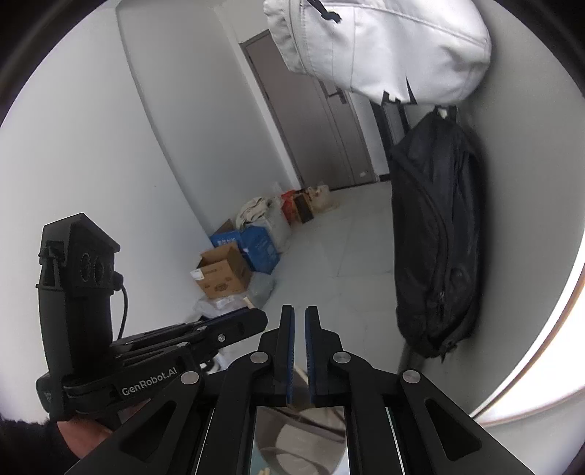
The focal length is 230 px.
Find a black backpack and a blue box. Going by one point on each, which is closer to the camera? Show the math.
Black backpack: pixel (437, 201), depth ≈ 22.8 cm
Blue box: pixel (255, 243), depth ≈ 136.7 cm
Depths: 22.8 < 136.7
Closer: black backpack
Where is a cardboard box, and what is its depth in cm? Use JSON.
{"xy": [222, 273], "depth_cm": 113.3}
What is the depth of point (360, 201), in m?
1.924
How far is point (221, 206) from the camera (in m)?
1.525
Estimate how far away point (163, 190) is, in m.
1.075
